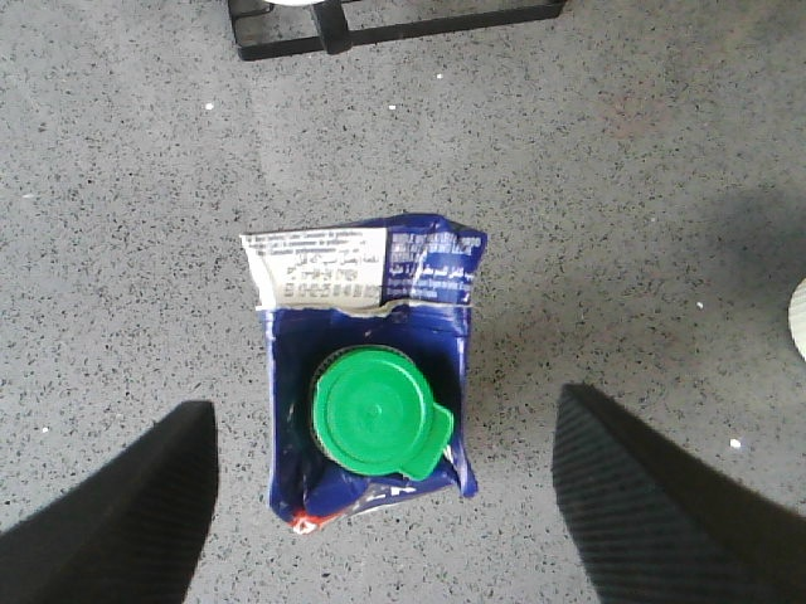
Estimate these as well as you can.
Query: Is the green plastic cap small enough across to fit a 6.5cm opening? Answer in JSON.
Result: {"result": true}
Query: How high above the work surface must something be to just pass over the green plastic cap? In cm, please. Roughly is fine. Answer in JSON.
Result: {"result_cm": 20}
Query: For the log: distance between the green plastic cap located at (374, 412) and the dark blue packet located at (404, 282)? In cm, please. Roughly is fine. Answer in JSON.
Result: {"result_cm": 4}
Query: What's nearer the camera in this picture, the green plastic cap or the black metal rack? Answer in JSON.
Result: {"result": "green plastic cap"}
